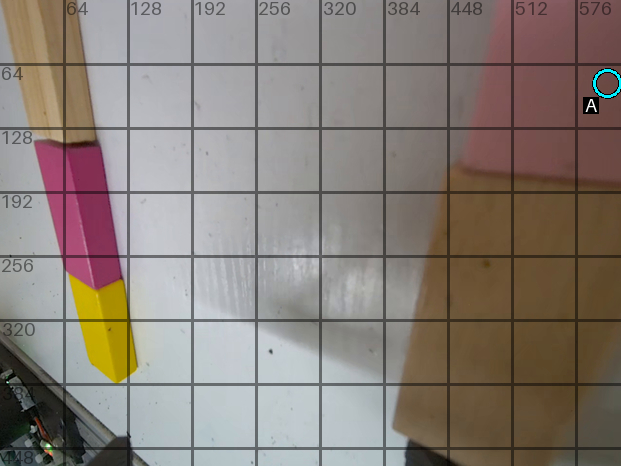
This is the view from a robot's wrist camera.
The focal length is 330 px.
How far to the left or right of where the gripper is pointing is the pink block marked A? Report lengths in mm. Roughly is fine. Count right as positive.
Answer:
45
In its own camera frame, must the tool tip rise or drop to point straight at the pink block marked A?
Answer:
up
